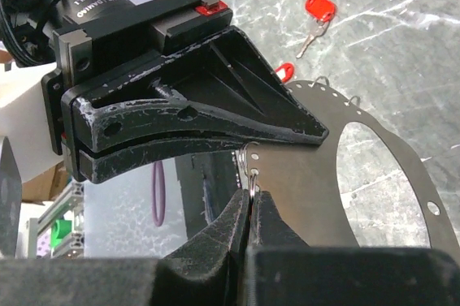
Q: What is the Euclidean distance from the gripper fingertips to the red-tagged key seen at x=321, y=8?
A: about 12.0 in
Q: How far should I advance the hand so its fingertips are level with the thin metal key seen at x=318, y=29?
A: about 10.9 in
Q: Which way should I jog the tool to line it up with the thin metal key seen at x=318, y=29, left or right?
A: right
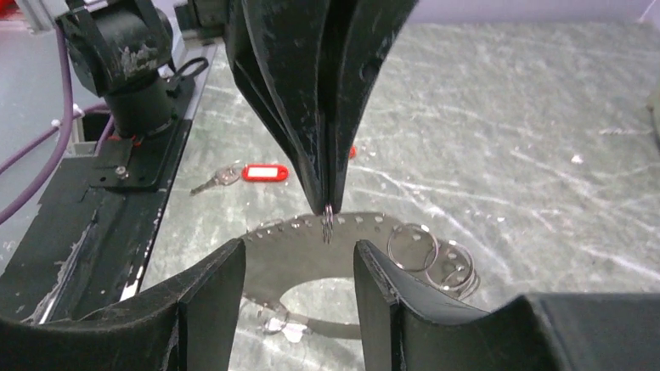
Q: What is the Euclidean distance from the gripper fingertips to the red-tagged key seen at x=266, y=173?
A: about 9.6 in
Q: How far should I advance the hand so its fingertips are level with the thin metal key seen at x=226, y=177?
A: about 7.3 in
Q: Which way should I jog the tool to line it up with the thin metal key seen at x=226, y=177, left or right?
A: left
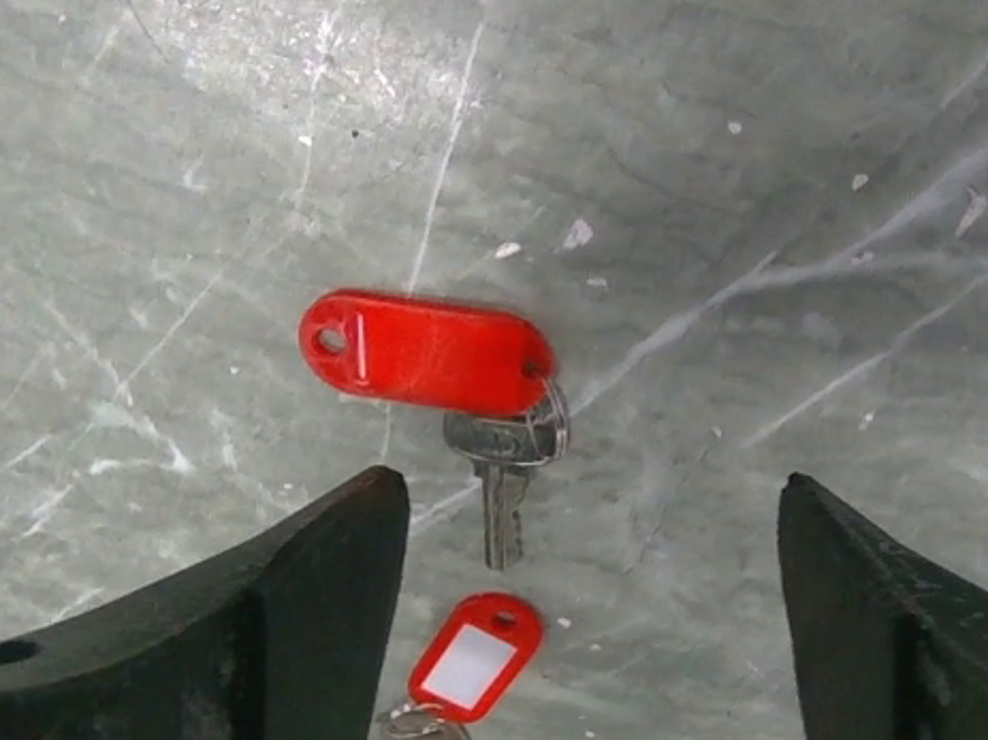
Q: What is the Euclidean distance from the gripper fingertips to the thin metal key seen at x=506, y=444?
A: about 1.7 in
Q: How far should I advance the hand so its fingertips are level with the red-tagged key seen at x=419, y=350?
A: about 1.3 in
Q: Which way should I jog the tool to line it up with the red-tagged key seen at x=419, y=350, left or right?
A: left
